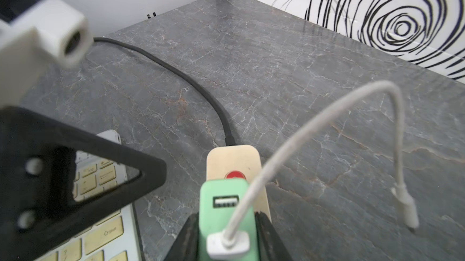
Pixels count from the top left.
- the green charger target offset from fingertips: left by 0.3 centimetres / up by 2.0 centimetres / forward by 0.1 centimetres
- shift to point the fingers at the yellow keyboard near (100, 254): left by 9.9 centimetres / down by 6.1 centimetres
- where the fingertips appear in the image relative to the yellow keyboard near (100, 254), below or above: above
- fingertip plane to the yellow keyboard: 1.7 centimetres
